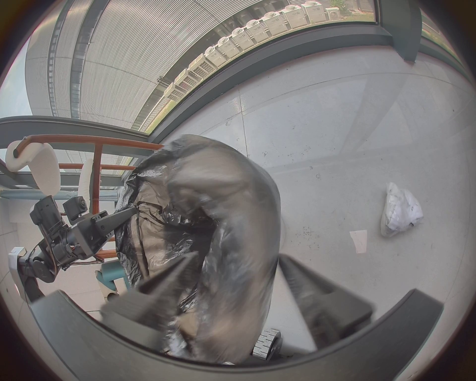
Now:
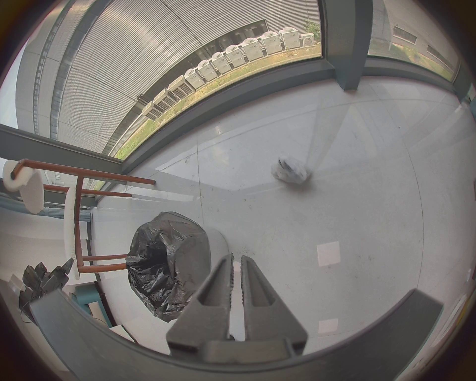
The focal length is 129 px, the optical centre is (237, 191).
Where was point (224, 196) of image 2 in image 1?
[282, 163]
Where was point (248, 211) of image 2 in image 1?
[316, 181]
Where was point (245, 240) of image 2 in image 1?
[308, 219]
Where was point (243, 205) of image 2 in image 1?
[309, 173]
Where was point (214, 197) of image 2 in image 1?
[268, 164]
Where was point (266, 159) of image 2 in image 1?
[337, 119]
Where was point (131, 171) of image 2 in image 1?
[157, 144]
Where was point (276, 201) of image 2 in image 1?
[352, 171]
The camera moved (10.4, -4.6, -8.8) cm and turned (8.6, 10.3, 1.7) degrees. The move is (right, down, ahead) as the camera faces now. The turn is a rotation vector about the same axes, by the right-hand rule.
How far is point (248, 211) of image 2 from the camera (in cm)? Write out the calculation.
Same point in image 1: (316, 181)
Lens distortion: too large to triangulate
Depth ~ 40.6 cm
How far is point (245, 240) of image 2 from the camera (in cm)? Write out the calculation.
Same point in image 1: (308, 219)
Lens distortion: too large to triangulate
Depth ~ 40.0 cm
